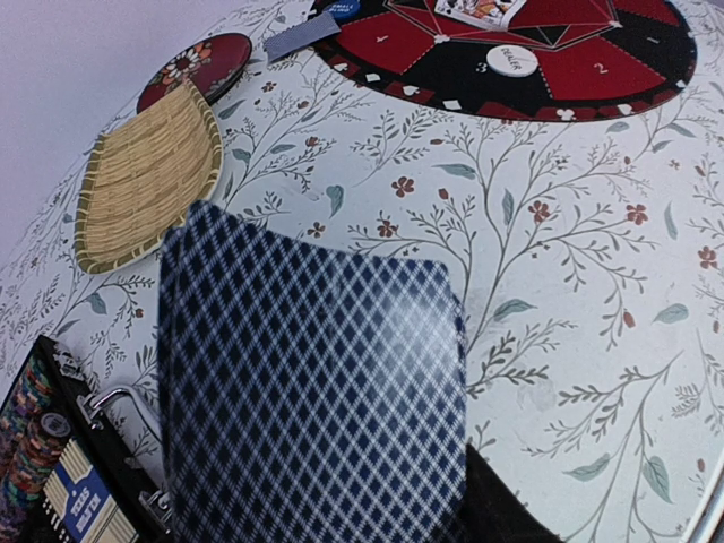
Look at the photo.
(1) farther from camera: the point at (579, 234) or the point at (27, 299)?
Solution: The point at (27, 299)
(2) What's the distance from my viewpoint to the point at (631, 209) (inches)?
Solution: 8.6 inches
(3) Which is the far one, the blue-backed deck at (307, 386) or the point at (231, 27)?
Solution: The point at (231, 27)
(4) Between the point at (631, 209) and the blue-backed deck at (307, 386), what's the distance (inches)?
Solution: 10.1 inches
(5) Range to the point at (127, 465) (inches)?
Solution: 8.1 inches
